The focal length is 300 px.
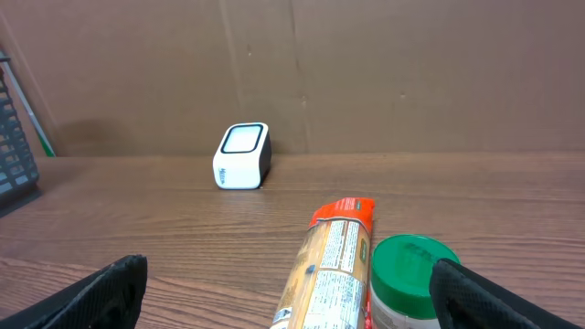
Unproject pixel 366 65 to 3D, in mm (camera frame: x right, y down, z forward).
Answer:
(141, -182, 550)

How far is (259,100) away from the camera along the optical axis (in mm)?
643

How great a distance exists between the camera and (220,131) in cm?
70.7

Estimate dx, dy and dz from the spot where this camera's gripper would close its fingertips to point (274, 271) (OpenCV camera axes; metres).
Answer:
(-0.018, 0.094, 0.257)

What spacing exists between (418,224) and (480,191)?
0.433 feet

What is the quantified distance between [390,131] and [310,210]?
0.252 metres

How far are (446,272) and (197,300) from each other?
309 millimetres

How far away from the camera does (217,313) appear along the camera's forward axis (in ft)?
1.013

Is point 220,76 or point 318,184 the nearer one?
point 318,184

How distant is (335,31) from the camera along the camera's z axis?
54.0 cm

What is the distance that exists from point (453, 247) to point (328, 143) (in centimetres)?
34.1

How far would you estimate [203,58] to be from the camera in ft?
2.098

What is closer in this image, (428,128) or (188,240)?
(188,240)

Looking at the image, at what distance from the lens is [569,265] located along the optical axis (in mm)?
304

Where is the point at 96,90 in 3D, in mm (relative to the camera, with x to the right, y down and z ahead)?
(-508, -192, 771)

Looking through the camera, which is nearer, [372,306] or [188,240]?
[372,306]

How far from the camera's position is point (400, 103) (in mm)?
560

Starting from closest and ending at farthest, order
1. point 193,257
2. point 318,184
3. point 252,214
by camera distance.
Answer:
point 193,257, point 252,214, point 318,184

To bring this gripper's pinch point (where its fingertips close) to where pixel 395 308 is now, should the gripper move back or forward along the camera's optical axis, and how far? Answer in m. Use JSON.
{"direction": "forward", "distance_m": 0.120}

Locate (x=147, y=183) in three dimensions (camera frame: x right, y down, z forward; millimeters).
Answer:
(-305, 43, 632)

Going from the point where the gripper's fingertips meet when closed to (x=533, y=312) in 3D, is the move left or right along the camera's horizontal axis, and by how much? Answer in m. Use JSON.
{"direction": "right", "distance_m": 0.050}

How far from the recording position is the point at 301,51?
57.3cm

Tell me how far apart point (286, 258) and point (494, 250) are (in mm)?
241

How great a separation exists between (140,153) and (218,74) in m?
0.355

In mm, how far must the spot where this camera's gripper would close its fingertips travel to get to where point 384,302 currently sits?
163

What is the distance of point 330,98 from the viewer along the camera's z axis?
59.5 centimetres

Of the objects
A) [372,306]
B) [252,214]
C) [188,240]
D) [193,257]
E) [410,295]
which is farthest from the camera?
[252,214]
